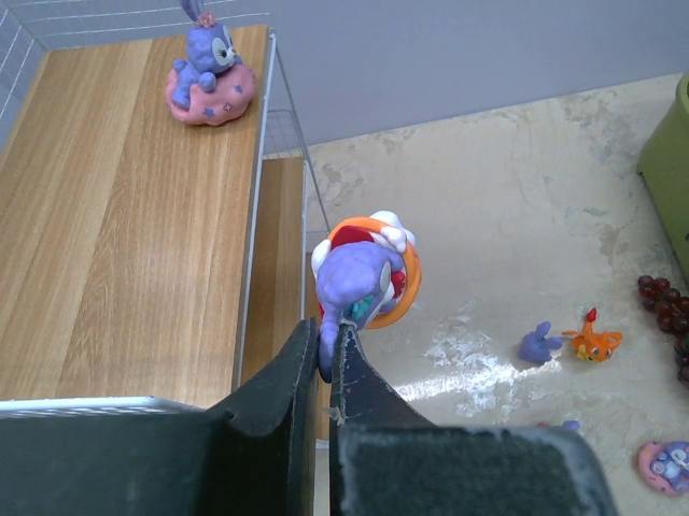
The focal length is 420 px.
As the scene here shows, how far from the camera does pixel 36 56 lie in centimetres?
33.5

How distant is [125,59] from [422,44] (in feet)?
1.539

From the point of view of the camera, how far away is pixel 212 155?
0.901ft

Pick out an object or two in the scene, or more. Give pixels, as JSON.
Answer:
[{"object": "orange ring", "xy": [413, 282]}]

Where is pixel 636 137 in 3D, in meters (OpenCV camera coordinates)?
(0.514, -0.225, 0.748)

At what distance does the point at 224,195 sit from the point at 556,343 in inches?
18.08

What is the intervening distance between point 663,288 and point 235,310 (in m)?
0.628

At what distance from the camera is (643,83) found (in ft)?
2.624

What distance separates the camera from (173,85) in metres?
0.272

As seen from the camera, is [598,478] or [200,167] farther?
[200,167]

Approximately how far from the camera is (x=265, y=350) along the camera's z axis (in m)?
0.385

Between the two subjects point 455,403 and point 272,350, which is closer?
point 272,350

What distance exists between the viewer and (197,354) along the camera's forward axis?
21.6cm

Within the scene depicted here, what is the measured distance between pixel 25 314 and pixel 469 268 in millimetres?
573

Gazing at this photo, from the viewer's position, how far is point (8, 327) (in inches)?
9.26

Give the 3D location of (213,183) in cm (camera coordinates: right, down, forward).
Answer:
(-8.7, -4.9, 26.4)

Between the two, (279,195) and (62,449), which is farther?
(279,195)

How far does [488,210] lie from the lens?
0.712 meters
